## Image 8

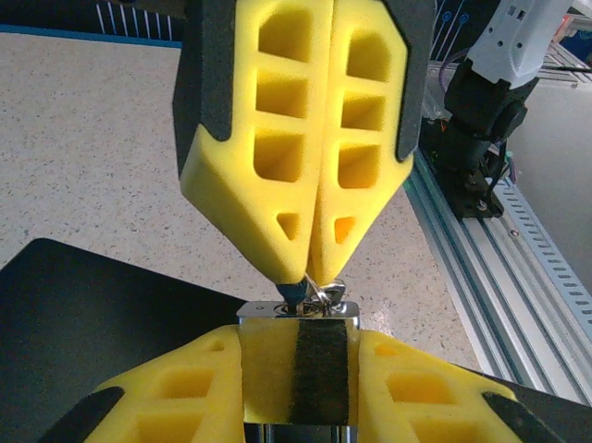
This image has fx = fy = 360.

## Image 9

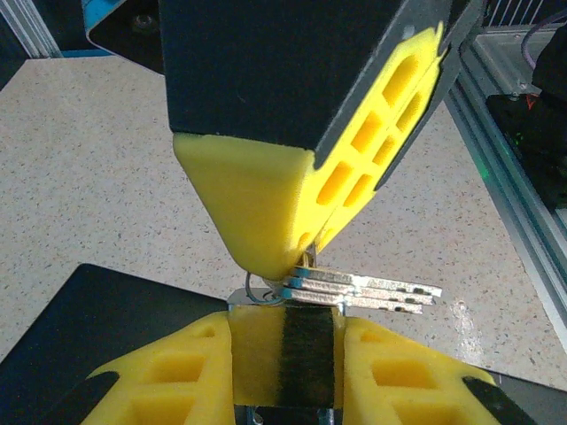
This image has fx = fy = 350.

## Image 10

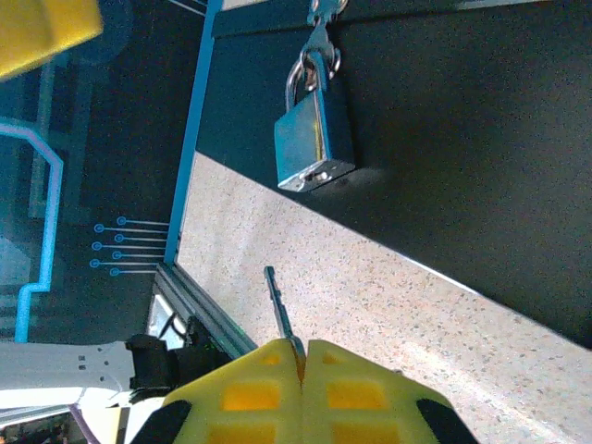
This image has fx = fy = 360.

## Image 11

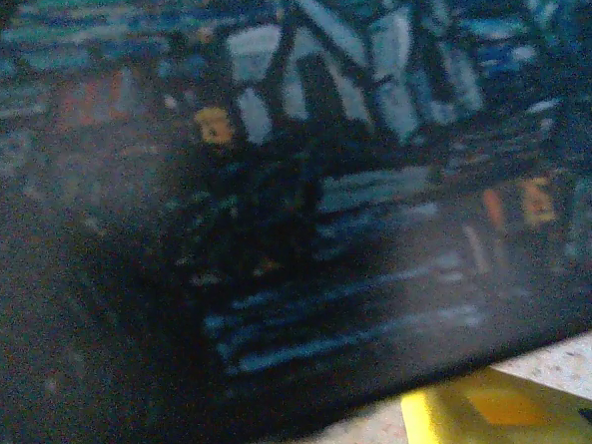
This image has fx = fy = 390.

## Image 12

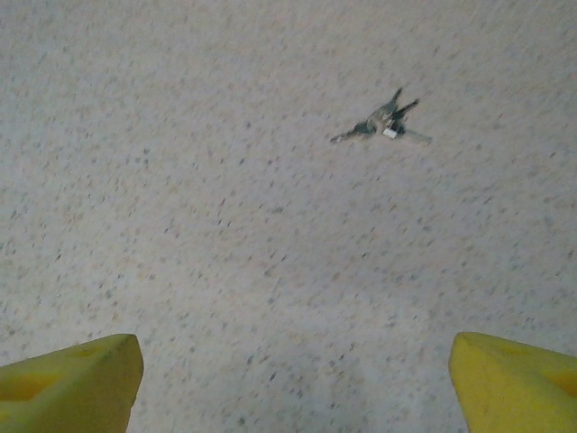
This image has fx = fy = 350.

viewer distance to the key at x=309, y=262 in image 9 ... 0.087m
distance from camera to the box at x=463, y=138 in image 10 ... 0.272m
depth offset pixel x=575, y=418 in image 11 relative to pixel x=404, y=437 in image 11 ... -0.059m
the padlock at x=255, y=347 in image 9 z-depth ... 0.083m
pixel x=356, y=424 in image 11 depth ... 0.118m
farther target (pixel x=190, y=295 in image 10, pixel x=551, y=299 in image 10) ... Pixel x=190, y=295 in image 10
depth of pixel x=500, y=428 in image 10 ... 0.243m
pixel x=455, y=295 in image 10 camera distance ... 0.273m
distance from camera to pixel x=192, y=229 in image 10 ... 0.667m
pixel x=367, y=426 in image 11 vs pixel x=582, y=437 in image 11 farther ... Pixel x=367, y=426 in image 11
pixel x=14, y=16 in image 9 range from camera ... 0.580m
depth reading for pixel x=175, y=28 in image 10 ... 0.684m
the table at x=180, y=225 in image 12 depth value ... 0.238m
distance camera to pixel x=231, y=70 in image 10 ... 0.578m
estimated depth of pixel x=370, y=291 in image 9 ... 0.087m
